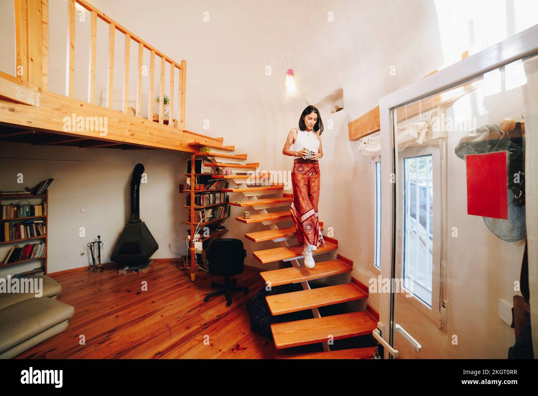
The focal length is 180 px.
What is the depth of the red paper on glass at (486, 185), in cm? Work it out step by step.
Edges: (486, 153), (487, 217)
True span: about 26.4 cm
Apparent span = sqrt((487 - 486)^2 + (217 - 153)^2) = 64 px
Depth = focal length * true span / apparent span = 180 * 26.4 / 64 = 74.2 cm
